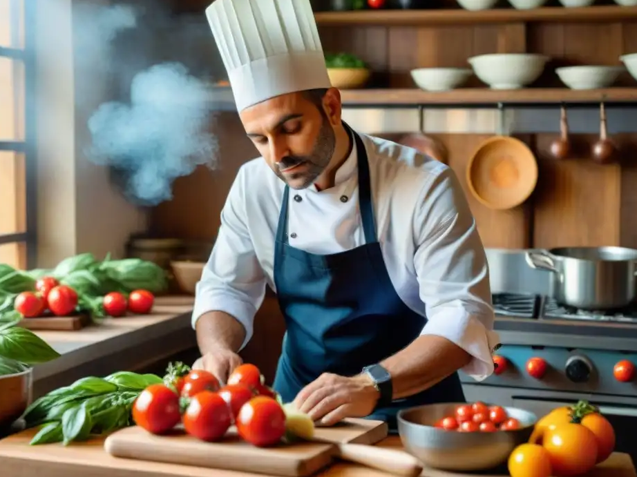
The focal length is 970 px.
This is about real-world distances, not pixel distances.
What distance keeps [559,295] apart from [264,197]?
1339mm

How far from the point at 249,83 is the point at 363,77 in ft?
5.40

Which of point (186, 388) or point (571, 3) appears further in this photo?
point (571, 3)

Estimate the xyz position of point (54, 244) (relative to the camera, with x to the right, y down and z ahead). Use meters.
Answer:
(-0.97, 0.02, 3.59)

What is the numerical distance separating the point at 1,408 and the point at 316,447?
0.58 metres

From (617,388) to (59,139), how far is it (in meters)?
2.11

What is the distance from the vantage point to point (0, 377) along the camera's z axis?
1.72m

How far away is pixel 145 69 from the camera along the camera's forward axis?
381 cm

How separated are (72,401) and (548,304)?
2.09m

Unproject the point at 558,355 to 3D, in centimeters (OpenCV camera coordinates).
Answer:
(76, 37, 309)

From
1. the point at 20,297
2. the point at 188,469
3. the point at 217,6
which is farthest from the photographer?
the point at 20,297

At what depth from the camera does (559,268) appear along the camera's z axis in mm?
3289

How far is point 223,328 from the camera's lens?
231 centimetres

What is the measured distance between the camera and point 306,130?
2086mm

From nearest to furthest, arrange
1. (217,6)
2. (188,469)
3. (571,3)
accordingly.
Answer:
(188,469) → (217,6) → (571,3)

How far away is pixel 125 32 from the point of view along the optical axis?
12.3 feet

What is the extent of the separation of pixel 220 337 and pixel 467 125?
73.7 inches

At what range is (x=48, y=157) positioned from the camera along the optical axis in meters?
3.56

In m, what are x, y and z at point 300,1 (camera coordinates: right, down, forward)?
(-0.04, -0.54, 2.20)

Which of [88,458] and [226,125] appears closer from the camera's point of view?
[88,458]

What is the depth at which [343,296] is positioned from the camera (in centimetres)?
229

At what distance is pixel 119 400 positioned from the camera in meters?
1.80
